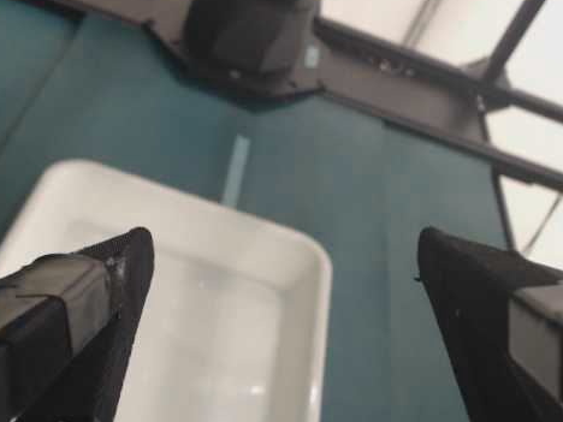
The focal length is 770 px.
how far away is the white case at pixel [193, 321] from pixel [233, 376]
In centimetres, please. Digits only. 5.2
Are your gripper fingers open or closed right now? Open, with nothing between them
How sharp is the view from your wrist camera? The view is rather soft and blurry, especially in the background.
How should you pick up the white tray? Grip one of its raised walls firmly and lift slowly, keeping it level so that it doesn't tip.
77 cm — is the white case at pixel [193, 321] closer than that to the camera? Yes
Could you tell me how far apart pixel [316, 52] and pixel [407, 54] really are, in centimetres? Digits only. 15.4
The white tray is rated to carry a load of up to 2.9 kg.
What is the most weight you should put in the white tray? You should put no more than 2.9 kg in the white tray.
